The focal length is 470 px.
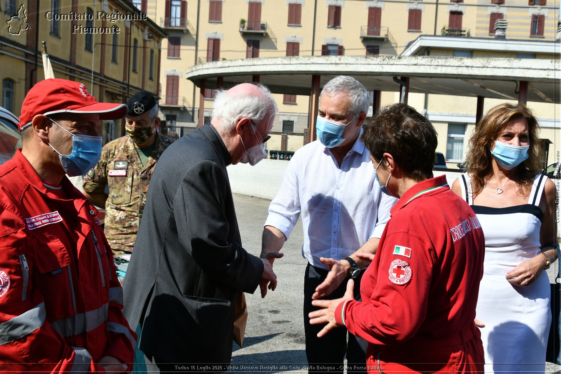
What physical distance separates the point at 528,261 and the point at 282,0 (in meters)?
31.3

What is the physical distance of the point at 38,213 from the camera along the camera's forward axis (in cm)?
172

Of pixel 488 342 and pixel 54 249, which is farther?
pixel 488 342

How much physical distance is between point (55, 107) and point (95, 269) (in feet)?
2.22

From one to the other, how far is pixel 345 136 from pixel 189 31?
1421 inches

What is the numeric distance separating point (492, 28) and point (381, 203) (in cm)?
4408

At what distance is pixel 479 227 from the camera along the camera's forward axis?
2.07 m

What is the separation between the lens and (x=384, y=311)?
185cm

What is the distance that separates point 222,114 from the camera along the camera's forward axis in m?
2.57

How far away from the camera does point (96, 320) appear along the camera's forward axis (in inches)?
74.6

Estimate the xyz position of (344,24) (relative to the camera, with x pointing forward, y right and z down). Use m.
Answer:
(38.75, 5.26, -13.40)

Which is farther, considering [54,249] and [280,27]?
[280,27]

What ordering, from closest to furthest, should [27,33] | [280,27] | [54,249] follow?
[54,249], [27,33], [280,27]

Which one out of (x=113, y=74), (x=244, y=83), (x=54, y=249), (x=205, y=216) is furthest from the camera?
(x=113, y=74)

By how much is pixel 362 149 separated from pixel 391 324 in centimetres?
156

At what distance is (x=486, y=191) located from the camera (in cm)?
313

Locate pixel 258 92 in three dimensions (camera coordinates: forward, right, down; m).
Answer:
(2.60, -0.12, -0.52)

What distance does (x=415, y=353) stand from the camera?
1.94 meters

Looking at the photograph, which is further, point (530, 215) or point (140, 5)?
point (140, 5)

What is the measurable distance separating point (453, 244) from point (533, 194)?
1480 millimetres

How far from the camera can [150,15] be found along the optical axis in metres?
34.9

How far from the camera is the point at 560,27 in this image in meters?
3.17

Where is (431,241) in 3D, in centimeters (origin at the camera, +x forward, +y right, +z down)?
(183, 59, 21)
